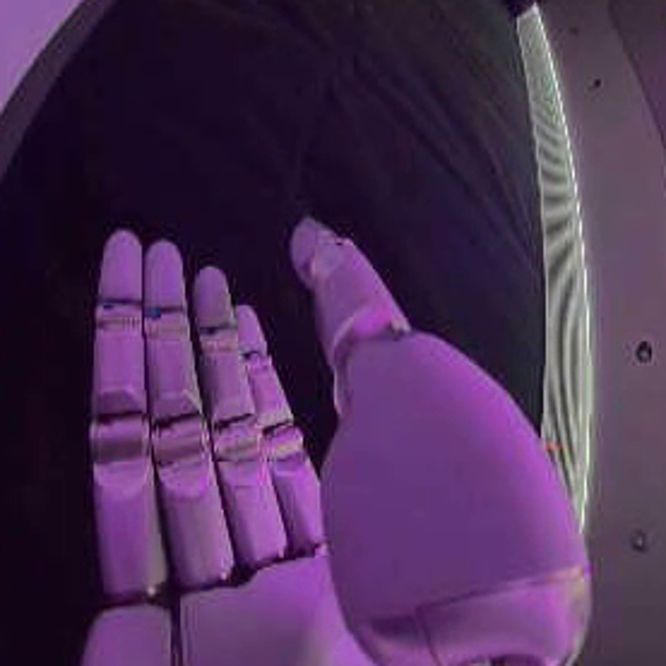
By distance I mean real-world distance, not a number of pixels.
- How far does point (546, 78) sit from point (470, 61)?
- around 1.04 meters
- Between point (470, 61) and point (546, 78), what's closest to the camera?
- point (470, 61)
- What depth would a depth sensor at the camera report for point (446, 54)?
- around 1.31 meters
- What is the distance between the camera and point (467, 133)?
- around 1.32 meters
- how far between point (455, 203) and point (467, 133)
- around 0.38 meters
